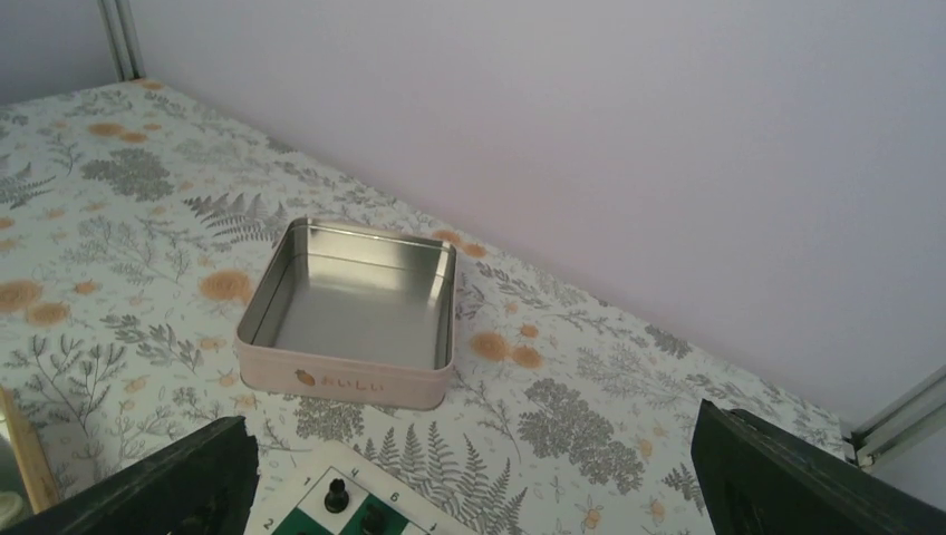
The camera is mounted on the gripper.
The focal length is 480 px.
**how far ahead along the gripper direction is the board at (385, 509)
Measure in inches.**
6.8 in

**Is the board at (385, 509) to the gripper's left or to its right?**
left

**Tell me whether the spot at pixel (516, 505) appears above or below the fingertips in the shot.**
below

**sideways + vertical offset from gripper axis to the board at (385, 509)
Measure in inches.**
2.9 in to the left / 9.5 in down

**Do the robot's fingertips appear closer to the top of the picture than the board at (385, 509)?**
yes

